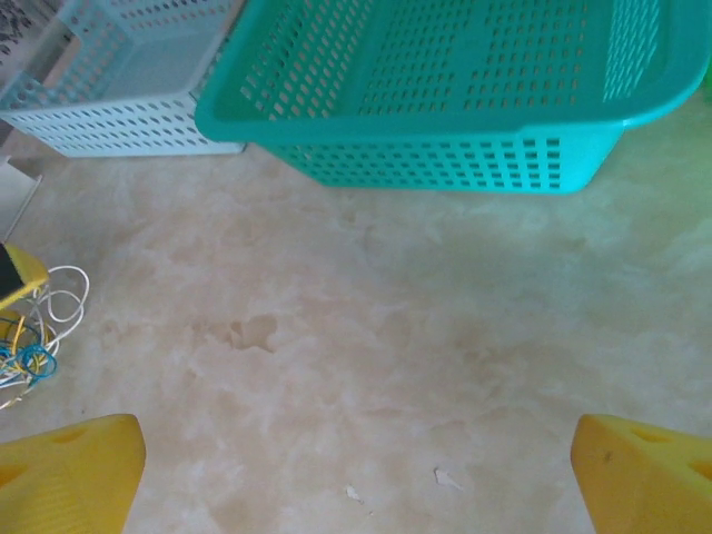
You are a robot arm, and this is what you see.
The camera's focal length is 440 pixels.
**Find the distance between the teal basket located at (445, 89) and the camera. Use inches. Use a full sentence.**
The camera sees the teal basket located at (445, 89) at a depth of 13.5 in.

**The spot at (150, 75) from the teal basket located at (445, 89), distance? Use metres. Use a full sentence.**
The estimated distance from the teal basket located at (445, 89) to the spot at (150, 75) is 0.381 m.

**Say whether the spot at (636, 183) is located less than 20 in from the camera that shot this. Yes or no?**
Yes

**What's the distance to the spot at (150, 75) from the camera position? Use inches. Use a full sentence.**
The spot at (150, 75) appears at a camera distance of 20.7 in.

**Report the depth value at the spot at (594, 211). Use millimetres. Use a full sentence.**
The spot at (594, 211) has a depth from the camera of 262 mm.

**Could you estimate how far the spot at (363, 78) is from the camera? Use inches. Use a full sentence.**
Relative to the camera, the spot at (363, 78) sits at a depth of 14.9 in.

